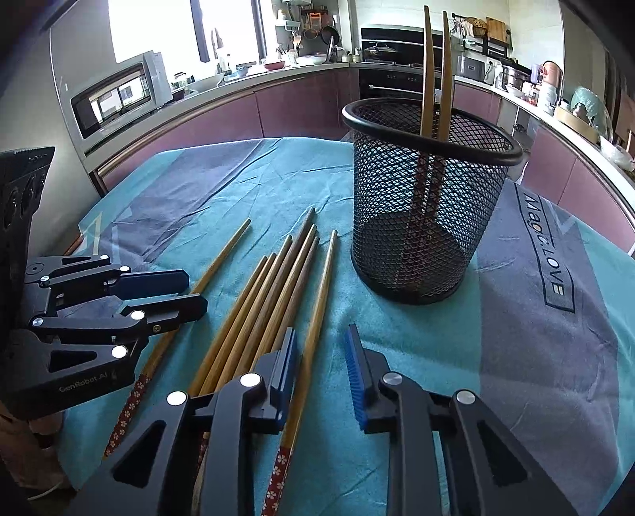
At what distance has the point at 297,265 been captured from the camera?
0.159 metres

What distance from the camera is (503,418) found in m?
0.083

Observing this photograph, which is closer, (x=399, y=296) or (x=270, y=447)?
(x=270, y=447)

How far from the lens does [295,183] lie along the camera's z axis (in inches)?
9.01

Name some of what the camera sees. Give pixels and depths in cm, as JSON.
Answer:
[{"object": "holder", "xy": [429, 222], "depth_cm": 9.6}]

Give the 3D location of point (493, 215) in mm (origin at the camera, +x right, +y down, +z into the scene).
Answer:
(162, -55, 180)

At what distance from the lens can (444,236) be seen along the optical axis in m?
0.100

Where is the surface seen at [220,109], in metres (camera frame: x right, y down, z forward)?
(-0.354, -0.588, 0.671)

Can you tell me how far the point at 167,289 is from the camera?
146mm

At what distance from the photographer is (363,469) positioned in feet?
0.271

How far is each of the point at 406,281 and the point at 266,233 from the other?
0.371ft

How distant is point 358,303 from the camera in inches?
5.53

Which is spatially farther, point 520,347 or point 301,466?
point 520,347

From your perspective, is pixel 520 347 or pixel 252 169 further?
pixel 252 169

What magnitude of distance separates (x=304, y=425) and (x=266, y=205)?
0.179 metres

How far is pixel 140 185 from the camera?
0.972ft

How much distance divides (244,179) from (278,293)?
0.163 meters

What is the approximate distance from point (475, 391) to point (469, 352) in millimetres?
23
